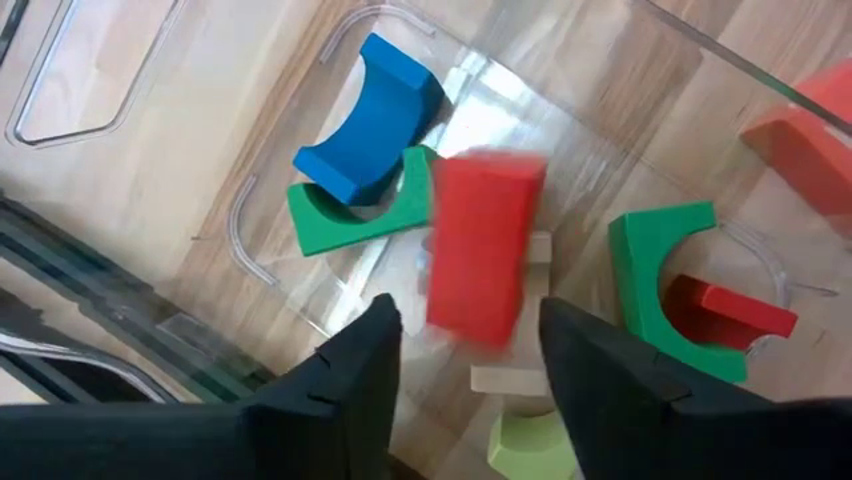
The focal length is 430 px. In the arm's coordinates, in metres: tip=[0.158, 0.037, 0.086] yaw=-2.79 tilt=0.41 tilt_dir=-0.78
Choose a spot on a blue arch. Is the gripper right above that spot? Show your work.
Blue arch: pixel (366, 122)
Going straight down, the gripper lands at: (489, 290)
Gap right in the image: about -0.048 m
Gap up in the image: about 0.072 m
Image right, in the arm's axes = (cos(yaw), sin(yaw)) = (cos(-2.79), sin(-2.79)) = (-0.939, -0.344)
Image up, in the arm's axes = (-sin(yaw), cos(yaw)) = (0.344, -0.939)
Move = gap right * image right + gap up * image up = -0.048 * (-0.939, -0.344) + 0.072 * (0.344, -0.939) = (0.070, -0.051) m
Goal = tip + move = (0.158, 0.037) + (0.070, -0.051) = (0.228, -0.014) m
Length of the move = sqrt(0.070^2 + (-0.051)^2) = 0.087 m
Lined up (within 0.02 m)? 0.087 >= 0.02, so no
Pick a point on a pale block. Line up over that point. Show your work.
Pale block: pixel (513, 380)
Going straight down, the gripper lands at: (489, 290)
Gap right in the image: about 0.011 m
Gap up in the image: about -0.035 m
Image right, in the arm's axes = (cos(yaw), sin(yaw)) = (cos(-2.79), sin(-2.79)) = (-0.939, -0.344)
Image up, in the arm's axes = (-sin(yaw), cos(yaw)) = (0.344, -0.939)
Move = gap right * image right + gap up * image up = 0.011 * (-0.939, -0.344) + (-0.035) * (0.344, -0.939) = (-0.022, 0.029) m
Goal = tip + move = (0.158, 0.037) + (-0.022, 0.029) = (0.136, 0.066) m
Length of the move = sqrt((-0.022)^2 + 0.029^2) = 0.036 m
Lined up already (within 0.02 m)? 0.036 >= 0.02, so no
